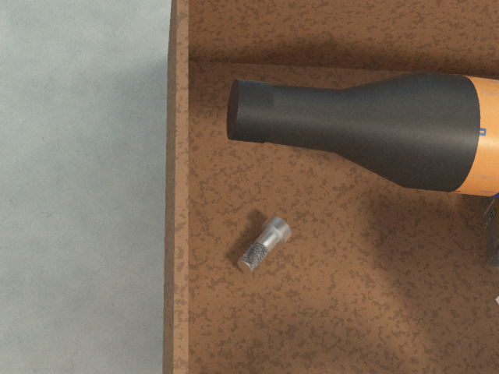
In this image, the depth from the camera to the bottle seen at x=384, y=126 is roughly 443 millimetres.
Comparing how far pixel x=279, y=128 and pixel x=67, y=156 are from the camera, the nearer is pixel x=279, y=128.
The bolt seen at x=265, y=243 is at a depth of 488 millimetres.
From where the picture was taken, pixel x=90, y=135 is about 530 millimetres away.
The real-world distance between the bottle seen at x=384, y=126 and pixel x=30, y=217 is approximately 196 millimetres.
